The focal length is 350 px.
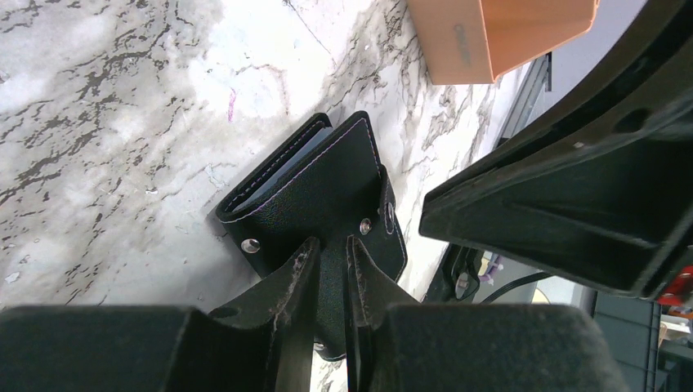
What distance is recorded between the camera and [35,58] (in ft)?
0.275

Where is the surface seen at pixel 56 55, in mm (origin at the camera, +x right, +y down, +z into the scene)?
(-72, -36, 87)

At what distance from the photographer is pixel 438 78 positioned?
0.247m

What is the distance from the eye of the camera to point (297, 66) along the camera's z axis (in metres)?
0.150

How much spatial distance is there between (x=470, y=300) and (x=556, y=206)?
0.297 meters

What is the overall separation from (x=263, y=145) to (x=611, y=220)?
0.131m

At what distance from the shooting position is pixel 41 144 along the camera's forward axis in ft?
0.285

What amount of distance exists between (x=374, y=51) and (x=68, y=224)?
0.520 ft

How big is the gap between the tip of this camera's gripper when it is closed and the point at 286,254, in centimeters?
2.0

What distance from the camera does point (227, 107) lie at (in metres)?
0.126

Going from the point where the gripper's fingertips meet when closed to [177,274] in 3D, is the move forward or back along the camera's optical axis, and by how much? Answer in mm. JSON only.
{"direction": "back", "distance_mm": 28}

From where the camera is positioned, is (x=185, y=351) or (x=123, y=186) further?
(x=123, y=186)

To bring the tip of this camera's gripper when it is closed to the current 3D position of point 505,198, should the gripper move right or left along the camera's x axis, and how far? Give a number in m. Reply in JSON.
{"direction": "right", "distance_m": 0.065}

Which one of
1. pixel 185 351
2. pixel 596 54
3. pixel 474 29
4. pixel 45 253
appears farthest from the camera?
pixel 596 54

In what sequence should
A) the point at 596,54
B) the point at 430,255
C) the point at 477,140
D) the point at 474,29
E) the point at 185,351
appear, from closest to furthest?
the point at 185,351
the point at 474,29
the point at 430,255
the point at 477,140
the point at 596,54

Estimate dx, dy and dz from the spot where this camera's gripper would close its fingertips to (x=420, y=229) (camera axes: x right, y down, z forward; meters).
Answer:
(0.037, -0.006, 0.002)

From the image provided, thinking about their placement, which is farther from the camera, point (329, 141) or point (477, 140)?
point (477, 140)

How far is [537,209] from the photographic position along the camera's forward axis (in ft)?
0.424

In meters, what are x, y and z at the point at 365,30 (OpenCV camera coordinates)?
(0.008, -0.088, 0.183)

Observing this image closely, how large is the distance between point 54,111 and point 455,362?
10.7 cm

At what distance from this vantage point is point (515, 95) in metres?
0.443

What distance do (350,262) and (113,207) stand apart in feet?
0.235

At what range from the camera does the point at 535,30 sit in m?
0.244

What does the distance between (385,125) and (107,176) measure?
0.148 meters

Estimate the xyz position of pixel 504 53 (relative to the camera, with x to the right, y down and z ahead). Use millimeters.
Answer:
(106, -101, 241)

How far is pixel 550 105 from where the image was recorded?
590mm

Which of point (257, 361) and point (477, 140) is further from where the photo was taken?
point (477, 140)
